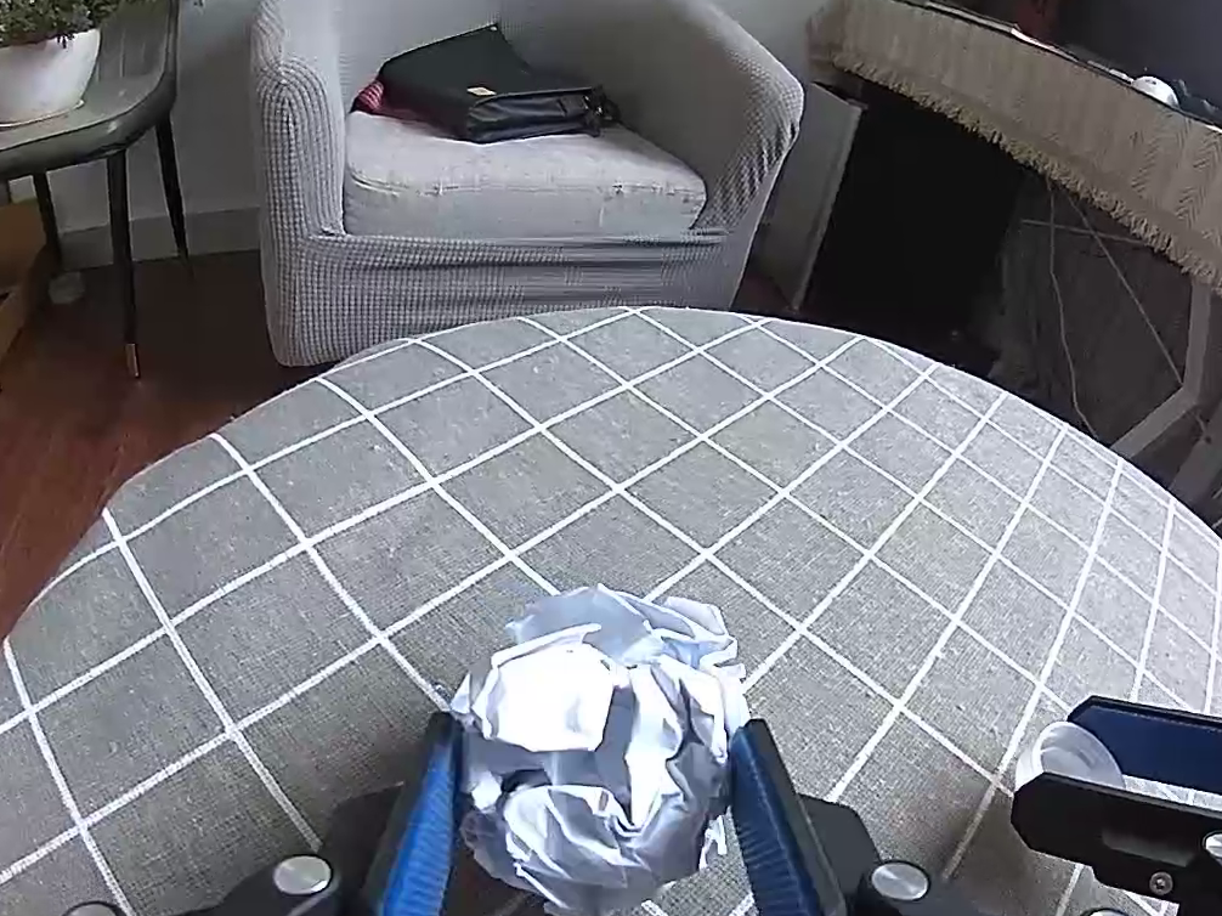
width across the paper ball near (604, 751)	4.1 centimeters
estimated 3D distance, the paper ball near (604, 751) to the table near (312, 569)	9.7 centimeters
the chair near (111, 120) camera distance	76.4 centimeters
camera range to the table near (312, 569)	17.2 centimeters
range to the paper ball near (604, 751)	11.0 centimeters
